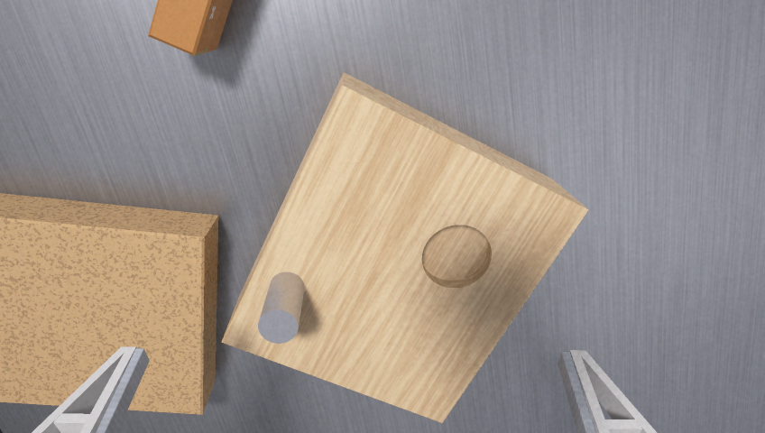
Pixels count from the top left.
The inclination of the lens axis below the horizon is 68 deg.
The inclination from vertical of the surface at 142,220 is 0 deg.
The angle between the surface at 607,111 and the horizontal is 0 deg.
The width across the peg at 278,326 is 1.2cm.
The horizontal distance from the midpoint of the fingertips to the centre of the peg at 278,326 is 2.7cm.
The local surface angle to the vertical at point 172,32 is 90 deg.
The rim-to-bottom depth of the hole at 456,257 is 0.6cm.
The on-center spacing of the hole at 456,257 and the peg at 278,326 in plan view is 6.0cm.
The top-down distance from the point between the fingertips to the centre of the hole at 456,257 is 3.7cm.
